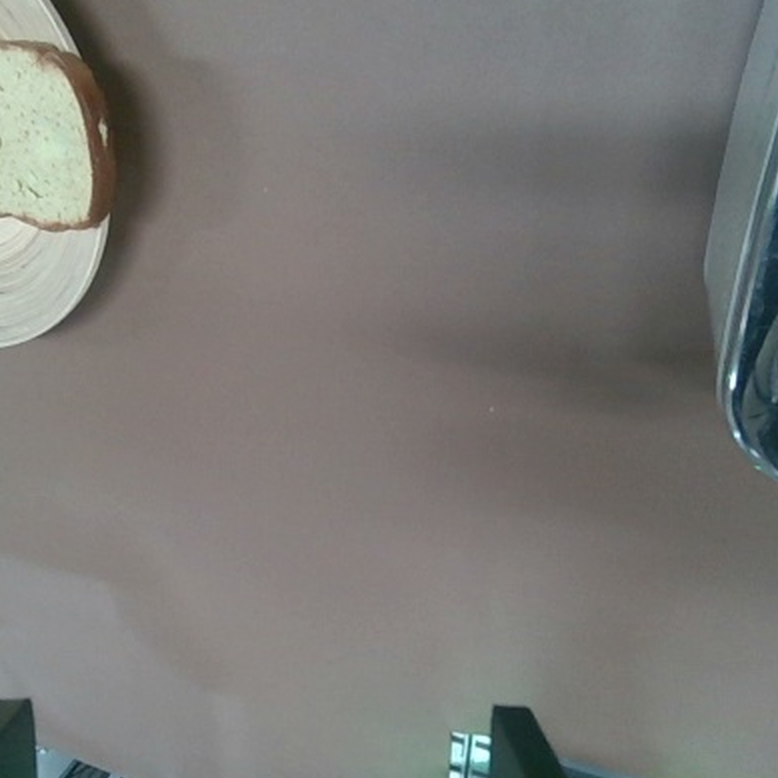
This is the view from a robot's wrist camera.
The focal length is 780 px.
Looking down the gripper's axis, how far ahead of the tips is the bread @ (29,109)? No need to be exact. I'd say 13 inches.
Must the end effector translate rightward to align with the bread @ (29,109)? No
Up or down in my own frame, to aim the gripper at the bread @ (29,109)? The gripper should go up.
